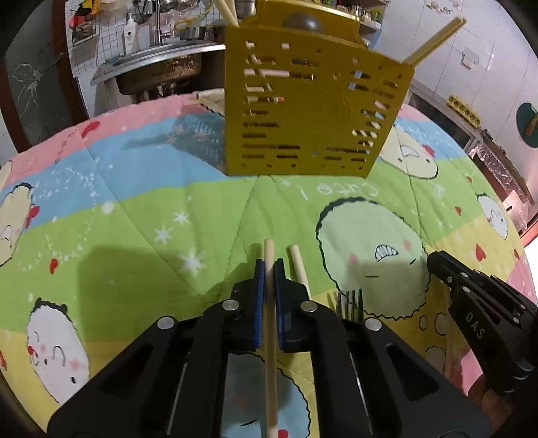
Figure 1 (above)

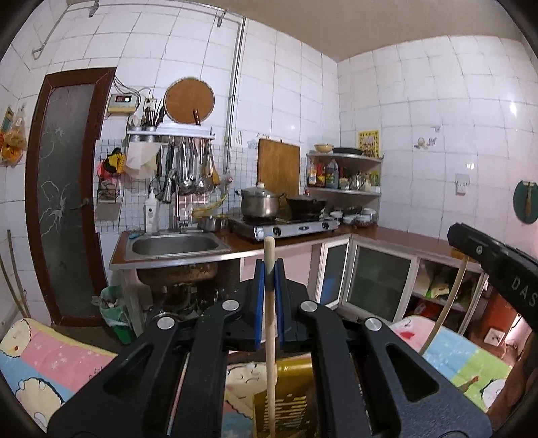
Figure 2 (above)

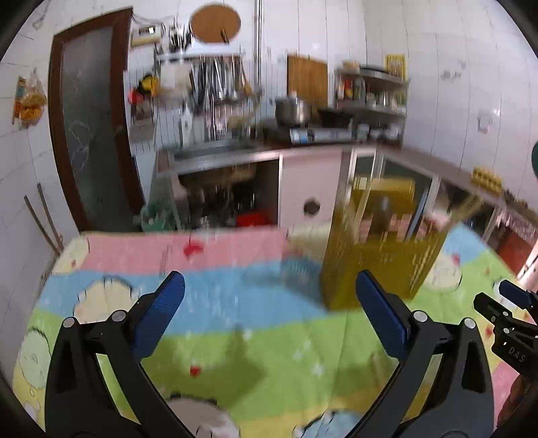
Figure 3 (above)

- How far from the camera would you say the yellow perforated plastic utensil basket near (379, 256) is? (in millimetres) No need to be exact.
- 208 millimetres.
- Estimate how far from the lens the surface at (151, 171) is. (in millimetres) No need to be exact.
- 1286 millimetres.
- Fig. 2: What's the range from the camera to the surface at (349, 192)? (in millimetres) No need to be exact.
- 1744 millimetres.
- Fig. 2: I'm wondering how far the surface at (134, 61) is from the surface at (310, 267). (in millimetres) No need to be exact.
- 1966 millimetres.
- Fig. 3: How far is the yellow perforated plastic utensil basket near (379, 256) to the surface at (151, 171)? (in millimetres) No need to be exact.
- 1485 millimetres.
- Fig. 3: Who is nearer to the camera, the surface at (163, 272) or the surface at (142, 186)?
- The surface at (163, 272).
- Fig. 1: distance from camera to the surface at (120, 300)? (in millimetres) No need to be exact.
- 108 millimetres.
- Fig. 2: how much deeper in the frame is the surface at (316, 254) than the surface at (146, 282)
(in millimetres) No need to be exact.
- 516 millimetres.
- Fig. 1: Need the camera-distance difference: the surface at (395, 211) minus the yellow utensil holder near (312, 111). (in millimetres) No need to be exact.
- 36 millimetres.
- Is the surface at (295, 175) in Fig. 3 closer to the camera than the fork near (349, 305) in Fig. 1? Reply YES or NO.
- NO.
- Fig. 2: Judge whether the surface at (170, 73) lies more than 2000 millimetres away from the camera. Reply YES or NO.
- NO.
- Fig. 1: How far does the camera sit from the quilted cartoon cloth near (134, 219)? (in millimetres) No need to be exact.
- 145 millimetres.
